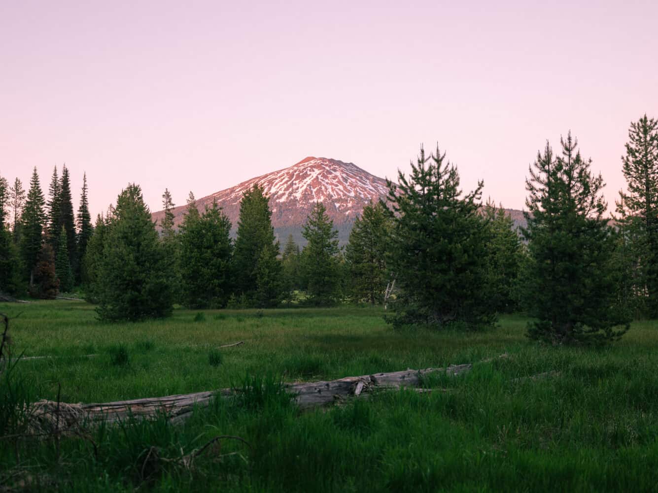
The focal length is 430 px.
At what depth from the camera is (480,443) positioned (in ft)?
13.7

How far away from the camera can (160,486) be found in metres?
2.97

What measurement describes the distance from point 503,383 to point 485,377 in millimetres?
290

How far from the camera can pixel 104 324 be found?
21.9 meters

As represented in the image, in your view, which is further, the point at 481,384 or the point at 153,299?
the point at 153,299

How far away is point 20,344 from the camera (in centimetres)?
1264

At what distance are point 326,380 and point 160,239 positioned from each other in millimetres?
24267

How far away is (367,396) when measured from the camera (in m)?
5.79

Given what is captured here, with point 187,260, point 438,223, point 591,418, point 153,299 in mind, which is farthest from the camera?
point 187,260

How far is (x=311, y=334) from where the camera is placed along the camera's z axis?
57.7ft

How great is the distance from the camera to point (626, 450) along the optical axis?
4034 mm

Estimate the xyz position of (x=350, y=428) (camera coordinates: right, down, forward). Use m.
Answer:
(0.23, 1.92, 4.52)

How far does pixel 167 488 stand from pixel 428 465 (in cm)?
199

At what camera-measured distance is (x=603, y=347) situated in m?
13.0

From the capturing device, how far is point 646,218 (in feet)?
111

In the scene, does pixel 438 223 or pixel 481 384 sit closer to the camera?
pixel 481 384

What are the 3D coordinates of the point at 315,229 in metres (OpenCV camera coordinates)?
(-1.88, -2.32, 57.98)

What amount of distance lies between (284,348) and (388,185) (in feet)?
31.6

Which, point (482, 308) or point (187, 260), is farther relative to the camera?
point (187, 260)

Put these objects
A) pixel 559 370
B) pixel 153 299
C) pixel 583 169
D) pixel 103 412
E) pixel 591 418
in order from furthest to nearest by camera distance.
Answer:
pixel 153 299, pixel 583 169, pixel 559 370, pixel 591 418, pixel 103 412

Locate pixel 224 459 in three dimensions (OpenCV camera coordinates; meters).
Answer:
(-0.85, 1.73, 3.46)

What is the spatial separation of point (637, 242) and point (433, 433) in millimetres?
36251

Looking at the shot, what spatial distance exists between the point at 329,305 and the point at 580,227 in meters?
43.9
